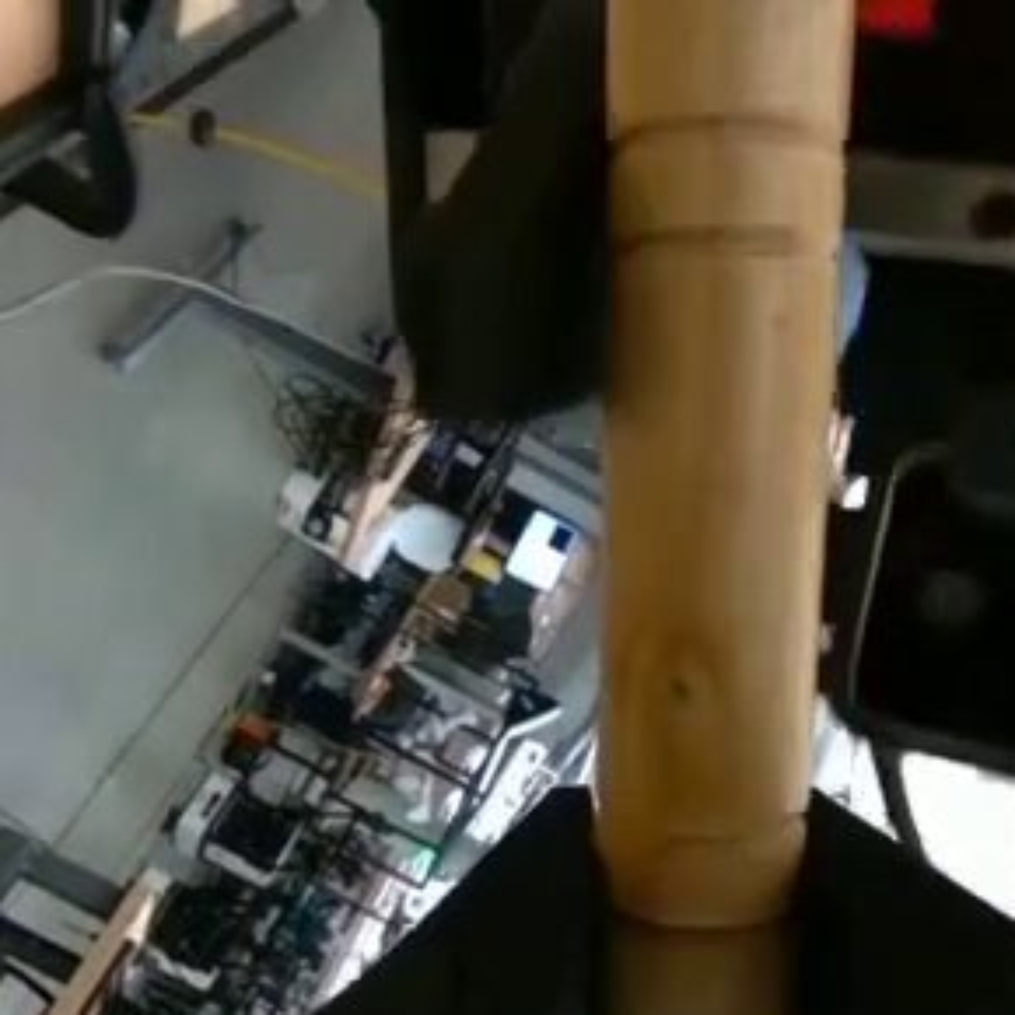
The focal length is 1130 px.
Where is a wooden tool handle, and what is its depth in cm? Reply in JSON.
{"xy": [733, 68], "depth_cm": 7.6}
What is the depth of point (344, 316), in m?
4.76
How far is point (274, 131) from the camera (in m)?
3.18
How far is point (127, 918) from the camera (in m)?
2.52
